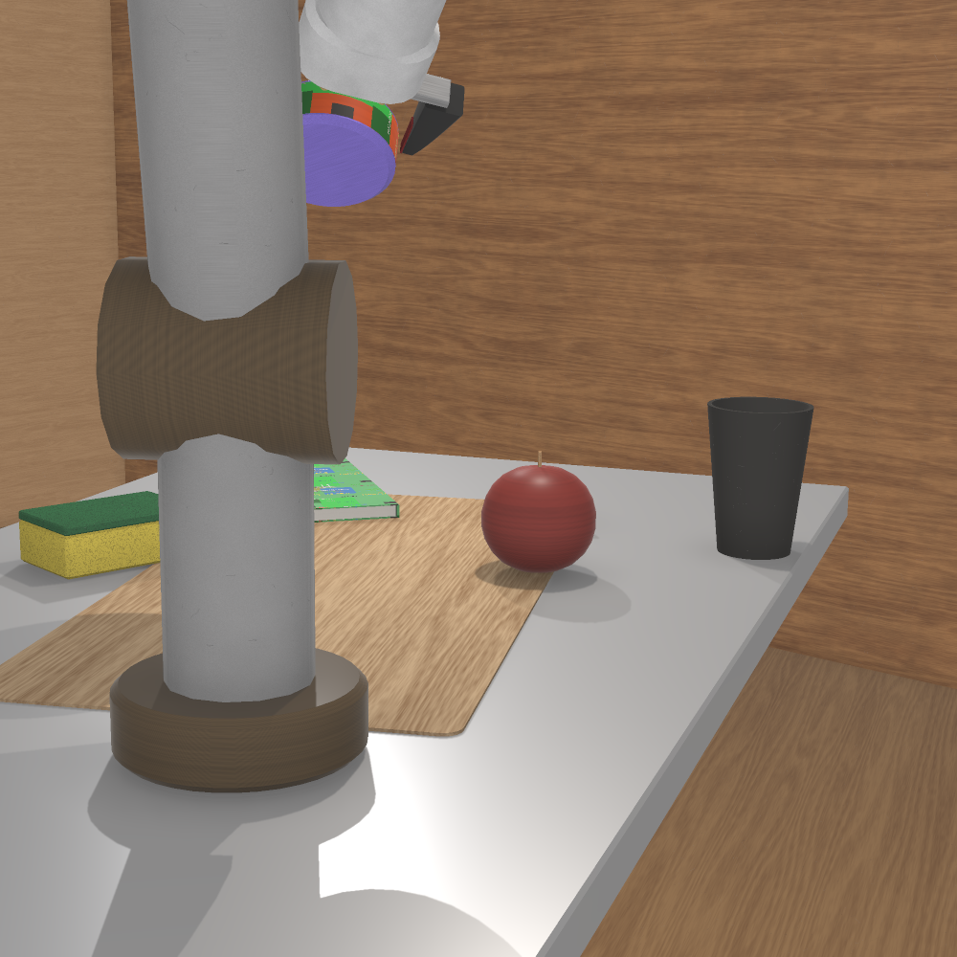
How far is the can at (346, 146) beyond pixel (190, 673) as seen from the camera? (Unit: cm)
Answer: 24.0 cm.
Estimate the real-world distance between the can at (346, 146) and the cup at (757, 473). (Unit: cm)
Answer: 36.9 cm.
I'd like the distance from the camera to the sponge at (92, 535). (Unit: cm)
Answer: 109.1 cm.
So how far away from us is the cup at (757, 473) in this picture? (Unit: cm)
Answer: 114.8 cm.
